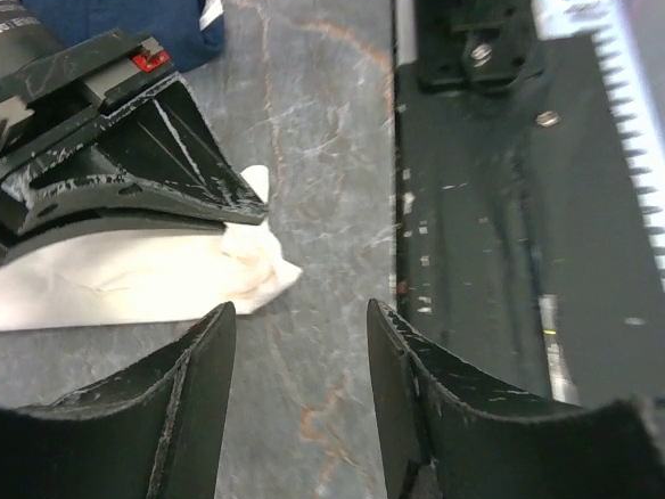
Q: Say whether the arm needs to shift left or right to align with the dark navy cloth near (79, 10).
1: right
2: left
A: 2
Q: Looking down the gripper's axis, how far ahead of the tips is the dark navy cloth near (79, 10)?
1: 25.6 centimeters
2: 11.8 centimeters
A: 1
